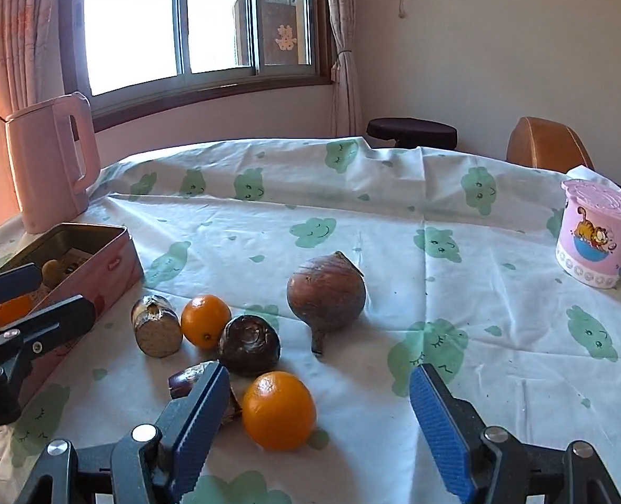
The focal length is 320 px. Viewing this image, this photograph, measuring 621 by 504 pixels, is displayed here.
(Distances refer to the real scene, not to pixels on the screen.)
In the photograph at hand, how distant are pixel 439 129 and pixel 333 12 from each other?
3.640ft

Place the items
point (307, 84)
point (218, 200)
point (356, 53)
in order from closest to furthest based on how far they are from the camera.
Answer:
point (218, 200) < point (307, 84) < point (356, 53)

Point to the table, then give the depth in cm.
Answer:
(499,342), 18.5 cm

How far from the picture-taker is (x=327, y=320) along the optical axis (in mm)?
189

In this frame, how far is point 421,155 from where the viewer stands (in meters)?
0.38

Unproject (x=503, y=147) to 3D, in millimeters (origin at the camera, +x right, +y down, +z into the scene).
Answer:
(1374, -790, 1941)

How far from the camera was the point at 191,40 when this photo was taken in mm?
1294

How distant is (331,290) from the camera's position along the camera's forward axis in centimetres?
18.6

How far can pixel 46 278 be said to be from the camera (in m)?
0.25

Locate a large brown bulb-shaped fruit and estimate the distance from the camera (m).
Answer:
[325, 296], 0.186 m

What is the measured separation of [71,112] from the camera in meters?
0.36

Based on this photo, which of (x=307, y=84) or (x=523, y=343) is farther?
(x=307, y=84)

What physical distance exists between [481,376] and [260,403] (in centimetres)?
12.9

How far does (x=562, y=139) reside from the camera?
0.94 meters

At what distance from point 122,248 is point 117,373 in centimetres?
11.6

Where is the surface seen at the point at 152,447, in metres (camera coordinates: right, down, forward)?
(-0.041, 0.048, 0.063)

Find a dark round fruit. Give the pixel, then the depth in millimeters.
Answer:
(249,345), 174 millimeters

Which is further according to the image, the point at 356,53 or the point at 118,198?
the point at 356,53

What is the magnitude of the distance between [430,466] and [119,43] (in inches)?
63.58

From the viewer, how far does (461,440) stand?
0.07 m
